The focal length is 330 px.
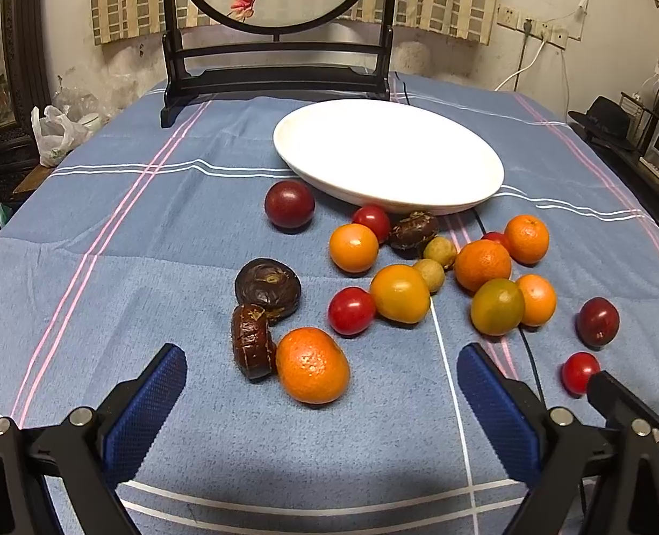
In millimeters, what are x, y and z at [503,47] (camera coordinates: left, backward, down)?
(-675, -926, -832)

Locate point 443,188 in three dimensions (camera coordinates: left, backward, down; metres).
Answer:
(-0.123, -0.333, -0.084)

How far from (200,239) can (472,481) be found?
265 millimetres

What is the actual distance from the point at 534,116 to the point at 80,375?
84.5cm

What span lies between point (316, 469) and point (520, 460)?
0.119 meters

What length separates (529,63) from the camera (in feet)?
3.110

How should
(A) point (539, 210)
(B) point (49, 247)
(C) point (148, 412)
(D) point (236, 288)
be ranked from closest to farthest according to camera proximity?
(C) point (148, 412) → (D) point (236, 288) → (B) point (49, 247) → (A) point (539, 210)

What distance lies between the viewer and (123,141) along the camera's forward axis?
1.260 ft

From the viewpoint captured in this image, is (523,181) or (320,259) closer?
(320,259)

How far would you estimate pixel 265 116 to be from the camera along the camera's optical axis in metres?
0.443

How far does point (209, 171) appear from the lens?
1.098 feet

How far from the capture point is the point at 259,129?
416 millimetres

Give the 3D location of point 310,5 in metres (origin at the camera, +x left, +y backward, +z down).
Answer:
(0.025, -0.381, -0.394)

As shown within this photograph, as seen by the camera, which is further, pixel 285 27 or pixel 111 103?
pixel 111 103

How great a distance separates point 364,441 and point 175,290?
6.53 inches

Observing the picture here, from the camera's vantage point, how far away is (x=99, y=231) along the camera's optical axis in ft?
0.858

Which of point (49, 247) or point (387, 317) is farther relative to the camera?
point (49, 247)

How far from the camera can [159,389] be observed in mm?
86

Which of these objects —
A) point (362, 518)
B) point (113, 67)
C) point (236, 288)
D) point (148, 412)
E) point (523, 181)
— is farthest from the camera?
point (113, 67)

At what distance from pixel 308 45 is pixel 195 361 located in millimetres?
469

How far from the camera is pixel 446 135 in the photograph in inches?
15.73

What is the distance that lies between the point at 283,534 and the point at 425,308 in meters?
0.161

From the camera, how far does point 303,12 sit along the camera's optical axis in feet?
1.276
